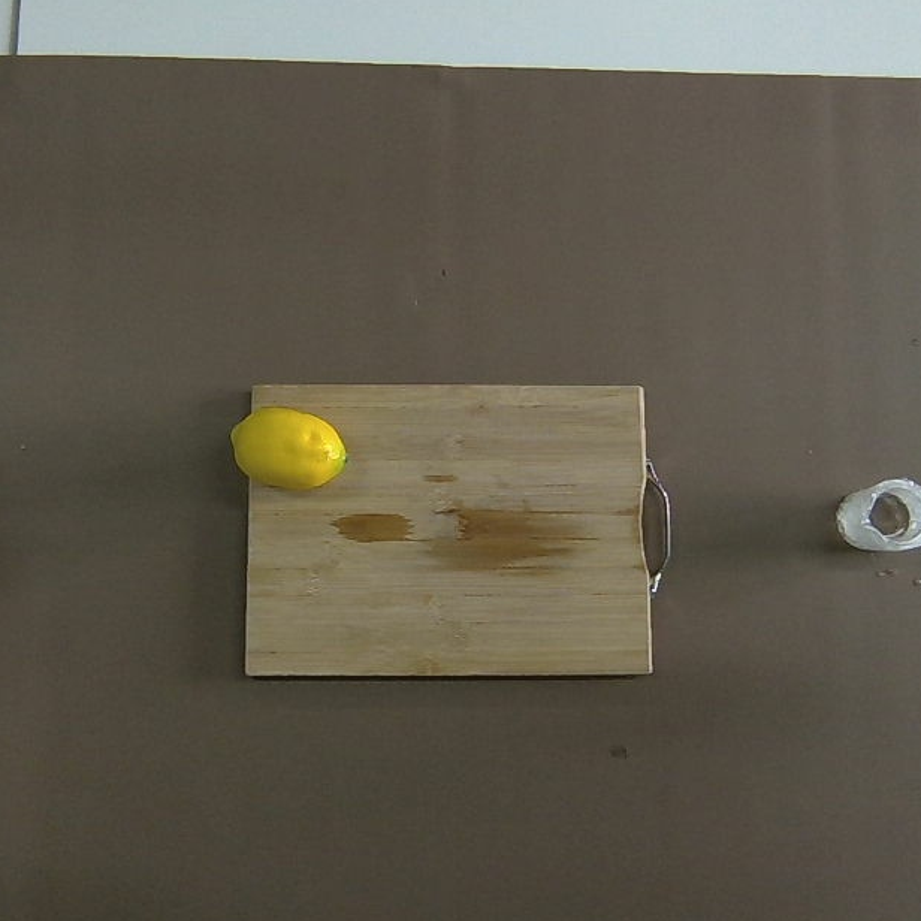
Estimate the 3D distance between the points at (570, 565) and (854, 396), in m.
0.29
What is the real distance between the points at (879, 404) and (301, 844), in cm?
61.6
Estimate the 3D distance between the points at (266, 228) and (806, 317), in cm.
48.3
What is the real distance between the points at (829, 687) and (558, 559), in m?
0.25
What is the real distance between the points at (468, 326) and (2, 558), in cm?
44.1
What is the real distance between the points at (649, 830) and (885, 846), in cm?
19.5
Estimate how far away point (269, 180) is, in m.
0.92
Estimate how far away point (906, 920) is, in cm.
82.8
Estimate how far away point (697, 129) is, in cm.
92.7
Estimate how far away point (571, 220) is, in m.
0.91
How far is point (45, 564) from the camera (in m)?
0.86
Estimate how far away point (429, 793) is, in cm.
84.4
